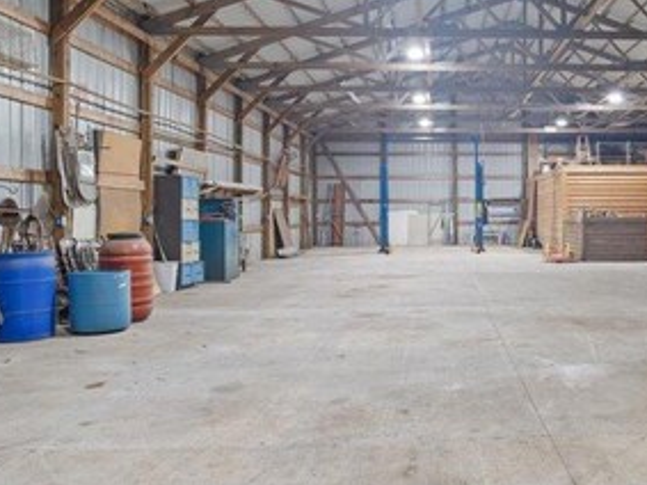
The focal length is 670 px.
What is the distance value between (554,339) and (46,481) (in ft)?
15.8

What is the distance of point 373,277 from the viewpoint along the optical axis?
47.6ft

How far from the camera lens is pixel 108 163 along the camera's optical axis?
36.9 ft

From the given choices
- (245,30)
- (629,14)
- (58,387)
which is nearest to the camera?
(58,387)

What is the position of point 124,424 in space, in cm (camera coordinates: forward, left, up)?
(466, 120, -116)

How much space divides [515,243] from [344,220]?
7.28m

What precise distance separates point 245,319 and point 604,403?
5.58 meters

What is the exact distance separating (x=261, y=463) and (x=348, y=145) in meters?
26.0

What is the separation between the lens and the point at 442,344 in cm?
679

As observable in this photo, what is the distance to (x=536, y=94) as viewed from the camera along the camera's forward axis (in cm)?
2288

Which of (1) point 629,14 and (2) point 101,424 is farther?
(1) point 629,14

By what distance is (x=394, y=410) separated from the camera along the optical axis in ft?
14.9

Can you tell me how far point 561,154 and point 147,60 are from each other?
20.1 meters

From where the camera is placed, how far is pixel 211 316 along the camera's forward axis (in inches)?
373

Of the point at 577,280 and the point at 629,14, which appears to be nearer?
the point at 577,280

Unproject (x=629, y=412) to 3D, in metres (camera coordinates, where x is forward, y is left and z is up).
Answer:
(4.11, -2.03, -1.14)

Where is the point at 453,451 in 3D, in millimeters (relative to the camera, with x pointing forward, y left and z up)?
(3645, -733, -1166)

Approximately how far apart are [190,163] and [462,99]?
530 inches

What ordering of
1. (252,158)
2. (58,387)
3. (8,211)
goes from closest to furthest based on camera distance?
(58,387) → (8,211) → (252,158)

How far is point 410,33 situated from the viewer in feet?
43.4

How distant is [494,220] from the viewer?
28119mm

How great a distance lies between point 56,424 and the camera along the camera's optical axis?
4760 mm
